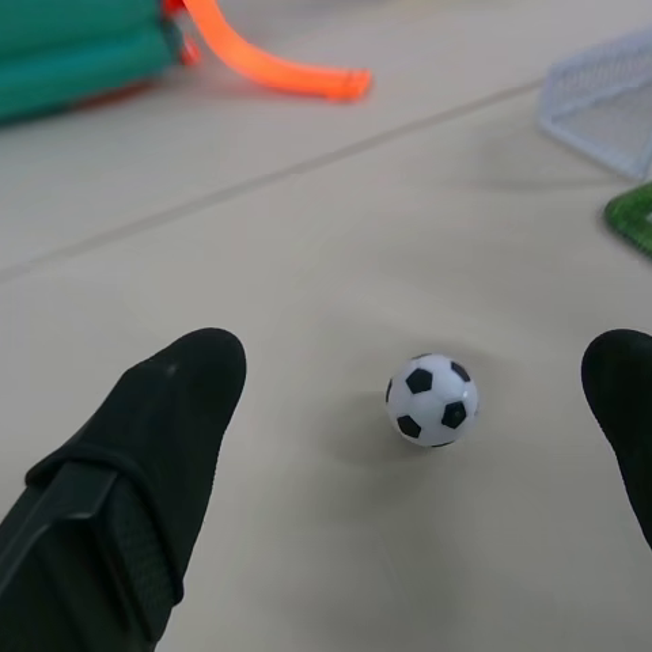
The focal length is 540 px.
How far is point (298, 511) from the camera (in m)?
0.123
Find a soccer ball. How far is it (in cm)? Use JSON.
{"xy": [431, 400], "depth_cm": 13.3}
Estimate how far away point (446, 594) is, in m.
0.106
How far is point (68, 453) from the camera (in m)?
0.061
